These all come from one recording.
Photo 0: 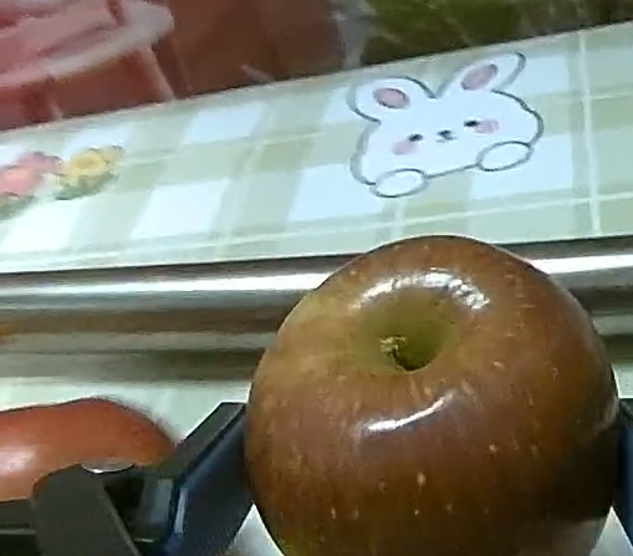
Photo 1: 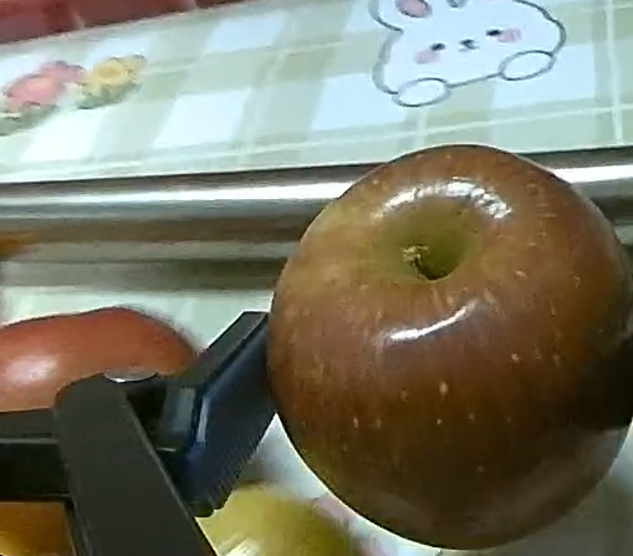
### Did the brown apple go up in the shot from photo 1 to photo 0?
no

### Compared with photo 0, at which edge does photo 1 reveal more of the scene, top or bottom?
bottom

